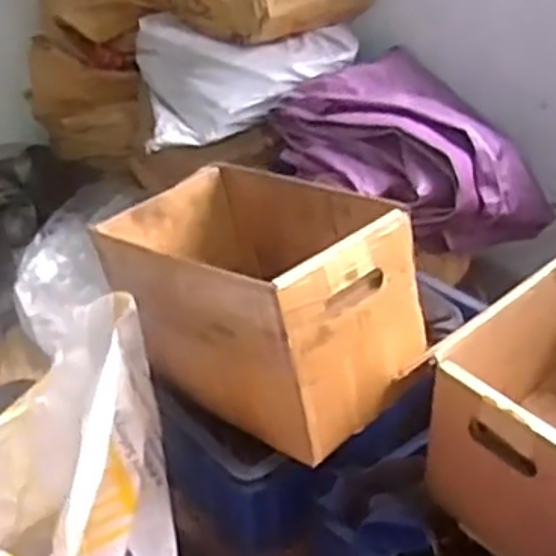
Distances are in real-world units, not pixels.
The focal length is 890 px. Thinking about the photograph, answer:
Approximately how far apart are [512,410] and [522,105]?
2.554 feet

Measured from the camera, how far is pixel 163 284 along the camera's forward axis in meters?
0.927

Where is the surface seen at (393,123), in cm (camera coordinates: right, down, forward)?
(16.2, -21.7, 121.8)

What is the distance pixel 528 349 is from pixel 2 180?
120.3cm

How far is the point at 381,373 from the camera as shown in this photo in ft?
2.942

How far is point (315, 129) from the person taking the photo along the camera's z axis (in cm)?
131.4

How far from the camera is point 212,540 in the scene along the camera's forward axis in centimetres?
101.6

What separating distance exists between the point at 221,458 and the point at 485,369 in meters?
0.286

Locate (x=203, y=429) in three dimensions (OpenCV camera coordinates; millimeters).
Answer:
(-75, 156, 947)

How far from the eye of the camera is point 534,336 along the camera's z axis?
0.981m

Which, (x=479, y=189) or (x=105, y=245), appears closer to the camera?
(x=105, y=245)

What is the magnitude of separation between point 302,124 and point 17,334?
0.581 metres

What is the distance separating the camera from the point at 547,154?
141.3 cm

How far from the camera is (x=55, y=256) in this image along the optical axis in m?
1.501

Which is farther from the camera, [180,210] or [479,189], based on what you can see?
[479,189]

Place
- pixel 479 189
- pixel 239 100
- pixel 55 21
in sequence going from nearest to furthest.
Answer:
pixel 479 189 < pixel 239 100 < pixel 55 21

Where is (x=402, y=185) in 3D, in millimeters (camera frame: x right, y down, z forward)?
(175, -131, 1224)

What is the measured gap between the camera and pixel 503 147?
1.228 m

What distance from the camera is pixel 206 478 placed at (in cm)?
95.6

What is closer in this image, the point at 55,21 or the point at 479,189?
the point at 479,189

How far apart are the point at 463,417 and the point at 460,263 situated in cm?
52.5

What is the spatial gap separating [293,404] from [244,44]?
0.778m

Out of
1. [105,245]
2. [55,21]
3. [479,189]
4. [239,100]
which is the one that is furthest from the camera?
[55,21]
